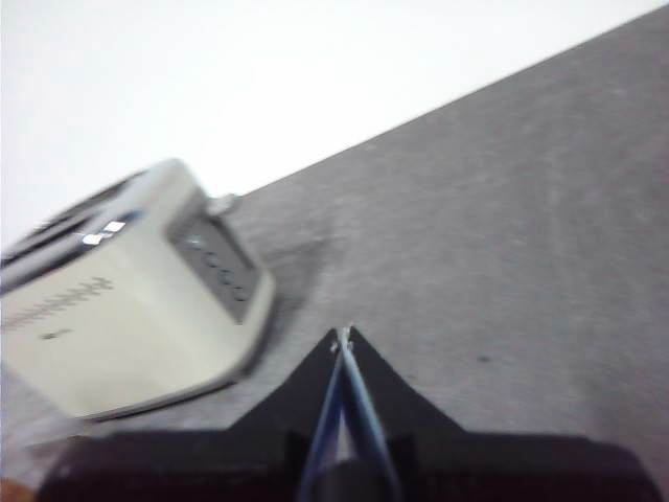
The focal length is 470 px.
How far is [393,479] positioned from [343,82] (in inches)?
28.73

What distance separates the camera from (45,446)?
1.666 feet

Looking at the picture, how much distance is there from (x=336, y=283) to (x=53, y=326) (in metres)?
0.25

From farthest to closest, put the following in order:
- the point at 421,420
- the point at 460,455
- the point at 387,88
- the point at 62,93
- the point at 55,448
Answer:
the point at 62,93, the point at 387,88, the point at 55,448, the point at 421,420, the point at 460,455

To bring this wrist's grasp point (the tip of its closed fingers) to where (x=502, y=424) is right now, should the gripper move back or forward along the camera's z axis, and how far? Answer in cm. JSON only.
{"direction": "forward", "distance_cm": 15.5}

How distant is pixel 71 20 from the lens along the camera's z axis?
727 millimetres

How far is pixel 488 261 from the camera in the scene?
0.40m

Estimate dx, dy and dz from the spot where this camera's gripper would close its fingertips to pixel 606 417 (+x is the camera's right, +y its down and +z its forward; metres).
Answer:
(0.140, 0.060, 0.129)

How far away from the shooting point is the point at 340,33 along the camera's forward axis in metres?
0.70

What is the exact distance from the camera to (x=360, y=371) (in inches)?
4.00

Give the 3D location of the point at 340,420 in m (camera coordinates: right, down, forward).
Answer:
(-0.001, 0.043, 0.119)

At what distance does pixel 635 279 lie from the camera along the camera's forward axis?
1.024 ft

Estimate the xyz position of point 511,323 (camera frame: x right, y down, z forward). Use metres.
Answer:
(0.119, 0.052, 0.333)

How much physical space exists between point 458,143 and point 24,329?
1.672 ft

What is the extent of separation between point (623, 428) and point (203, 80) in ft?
2.40

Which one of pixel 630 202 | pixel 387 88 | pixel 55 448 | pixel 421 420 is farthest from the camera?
pixel 387 88

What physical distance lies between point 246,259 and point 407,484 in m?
0.41

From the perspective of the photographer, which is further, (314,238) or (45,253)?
(314,238)

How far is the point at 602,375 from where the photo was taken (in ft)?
0.89

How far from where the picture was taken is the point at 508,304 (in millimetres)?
349

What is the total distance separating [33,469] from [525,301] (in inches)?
20.02

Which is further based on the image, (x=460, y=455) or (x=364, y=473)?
(x=364, y=473)

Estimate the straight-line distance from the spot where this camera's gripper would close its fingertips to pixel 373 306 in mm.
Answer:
304

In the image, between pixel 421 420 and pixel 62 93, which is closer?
pixel 421 420

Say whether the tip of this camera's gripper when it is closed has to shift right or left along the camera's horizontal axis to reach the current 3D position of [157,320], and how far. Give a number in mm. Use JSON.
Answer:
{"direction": "left", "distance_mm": 150}

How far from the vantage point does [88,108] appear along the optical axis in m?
0.81

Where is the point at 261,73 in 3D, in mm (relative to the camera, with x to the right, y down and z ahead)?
(-128, -277, 746)
